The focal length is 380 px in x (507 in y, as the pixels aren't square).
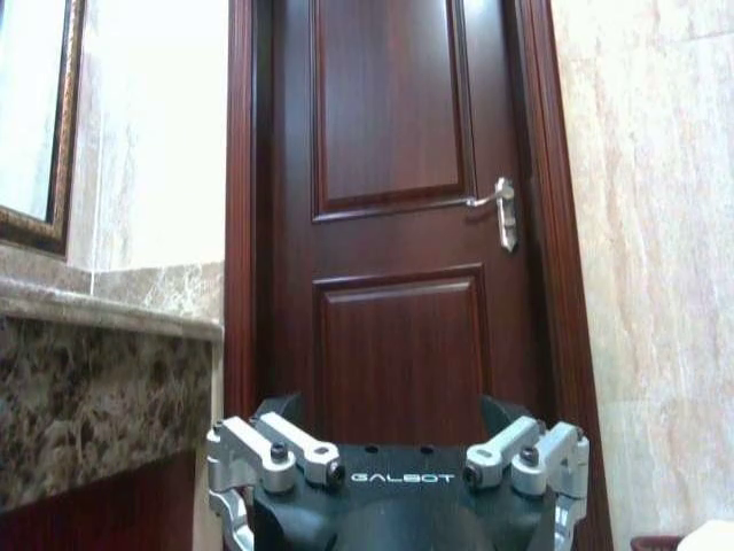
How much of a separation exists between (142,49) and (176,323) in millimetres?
725

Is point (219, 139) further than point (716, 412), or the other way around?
point (219, 139)

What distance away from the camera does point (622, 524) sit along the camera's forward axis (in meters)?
0.74

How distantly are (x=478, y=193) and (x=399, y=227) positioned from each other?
21.7 centimetres

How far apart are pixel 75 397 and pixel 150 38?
884 millimetres

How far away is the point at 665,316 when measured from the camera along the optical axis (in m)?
0.78

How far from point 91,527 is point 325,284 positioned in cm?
59.5

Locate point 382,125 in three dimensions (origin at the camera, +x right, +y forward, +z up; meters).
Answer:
(0.025, 1.035, 0.322)

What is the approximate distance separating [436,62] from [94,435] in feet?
3.26

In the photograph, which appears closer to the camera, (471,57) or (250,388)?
(250,388)

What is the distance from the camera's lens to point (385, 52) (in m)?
1.06

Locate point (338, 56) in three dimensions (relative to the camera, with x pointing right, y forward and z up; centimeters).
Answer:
(-10.2, 108.3, 48.9)

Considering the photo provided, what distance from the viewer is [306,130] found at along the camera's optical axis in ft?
3.49

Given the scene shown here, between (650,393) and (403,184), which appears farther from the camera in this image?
(403,184)

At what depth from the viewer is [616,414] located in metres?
0.77

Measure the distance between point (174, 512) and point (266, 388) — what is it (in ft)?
0.89

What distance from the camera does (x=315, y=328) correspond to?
38.70 inches

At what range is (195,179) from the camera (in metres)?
1.00

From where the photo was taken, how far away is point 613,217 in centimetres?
82.2

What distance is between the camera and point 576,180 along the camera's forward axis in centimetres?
84.4

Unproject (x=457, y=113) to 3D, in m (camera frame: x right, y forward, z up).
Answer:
(0.227, 1.008, 0.340)
